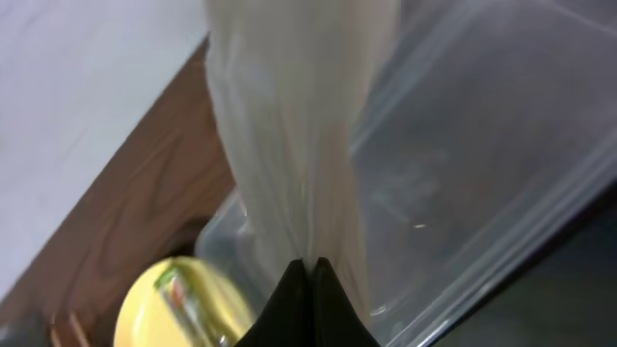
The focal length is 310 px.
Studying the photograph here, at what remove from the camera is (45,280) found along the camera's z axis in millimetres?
431

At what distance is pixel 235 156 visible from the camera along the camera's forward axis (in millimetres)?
322

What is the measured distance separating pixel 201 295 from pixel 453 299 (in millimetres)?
223

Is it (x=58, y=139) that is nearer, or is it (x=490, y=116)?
(x=490, y=116)

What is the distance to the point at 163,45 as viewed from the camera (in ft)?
1.09

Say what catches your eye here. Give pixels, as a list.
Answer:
- napkin [300, 125]

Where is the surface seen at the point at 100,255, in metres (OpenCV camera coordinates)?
(-0.258, 0.105, 0.390)

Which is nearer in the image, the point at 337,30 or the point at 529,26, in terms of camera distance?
the point at 529,26

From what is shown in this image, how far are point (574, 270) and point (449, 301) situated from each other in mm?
80

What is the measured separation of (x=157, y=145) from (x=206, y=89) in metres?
0.09

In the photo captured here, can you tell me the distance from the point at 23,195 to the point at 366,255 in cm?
39.2

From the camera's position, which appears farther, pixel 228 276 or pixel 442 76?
pixel 228 276

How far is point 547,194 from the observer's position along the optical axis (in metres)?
0.21

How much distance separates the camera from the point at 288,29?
0.31 metres

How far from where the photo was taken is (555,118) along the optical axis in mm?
211

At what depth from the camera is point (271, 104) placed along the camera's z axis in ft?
1.02

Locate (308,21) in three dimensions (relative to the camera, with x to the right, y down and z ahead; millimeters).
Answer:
(3, -146, 302)

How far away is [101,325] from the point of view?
1.211 ft
